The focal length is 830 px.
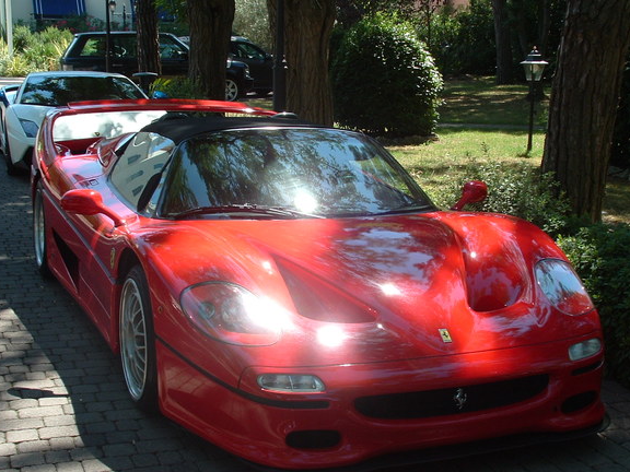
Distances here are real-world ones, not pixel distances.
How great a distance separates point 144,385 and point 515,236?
203 cm

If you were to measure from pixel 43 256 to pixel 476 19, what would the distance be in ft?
108

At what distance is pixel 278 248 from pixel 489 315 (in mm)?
1009

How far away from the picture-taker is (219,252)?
3846mm

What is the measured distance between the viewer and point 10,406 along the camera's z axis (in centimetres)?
418

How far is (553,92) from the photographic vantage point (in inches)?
279

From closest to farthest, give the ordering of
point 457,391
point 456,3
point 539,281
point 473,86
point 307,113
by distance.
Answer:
point 457,391 < point 539,281 < point 307,113 < point 473,86 < point 456,3

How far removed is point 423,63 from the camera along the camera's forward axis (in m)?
16.4

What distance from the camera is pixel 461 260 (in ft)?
13.2

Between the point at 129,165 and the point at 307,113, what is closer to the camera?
the point at 129,165

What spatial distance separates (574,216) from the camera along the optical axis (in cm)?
630

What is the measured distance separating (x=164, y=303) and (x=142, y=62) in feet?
47.7

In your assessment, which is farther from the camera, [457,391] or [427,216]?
[427,216]

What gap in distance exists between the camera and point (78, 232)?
5.24m

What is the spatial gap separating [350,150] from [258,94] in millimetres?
21916

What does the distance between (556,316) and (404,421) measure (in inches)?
36.2

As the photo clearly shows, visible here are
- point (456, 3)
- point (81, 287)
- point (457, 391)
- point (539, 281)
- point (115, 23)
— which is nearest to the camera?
point (457, 391)

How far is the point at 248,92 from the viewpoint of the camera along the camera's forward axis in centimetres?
2690

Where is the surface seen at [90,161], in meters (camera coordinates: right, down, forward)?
(-1.66, -0.55, 6.16)

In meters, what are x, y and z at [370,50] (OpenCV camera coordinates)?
(1.09, -3.66, 16.50)

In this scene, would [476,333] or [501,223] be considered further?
[501,223]

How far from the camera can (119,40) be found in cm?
2191

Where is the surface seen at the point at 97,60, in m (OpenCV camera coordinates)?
(-5.62, -4.55, 21.65)
